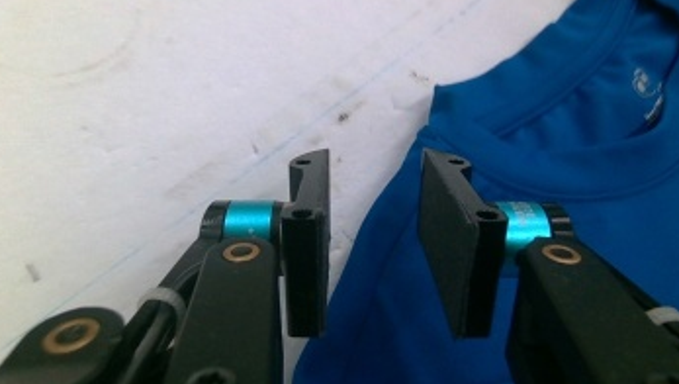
Input: What depth would a depth sensor at the camera report for pixel column 61, row 210?
Output: 117 mm
Input: Measure how much further back pixel column 200, row 4 is relative to pixel column 239, row 224.
Output: 71 mm
Input: How far is the shirt at column 588, row 144 from where the picture was taken?
Output: 140 mm
Input: Tell me the distance between the camera and pixel column 290, row 112.
Output: 137 mm
Input: Find the depth of pixel column 533, row 271.
Output: 69 mm
Input: What is the depth value of pixel column 294, row 69?
Output: 145 mm
Input: Compute the depth of pixel column 380, row 275 in camera coordinates.
Output: 102 mm
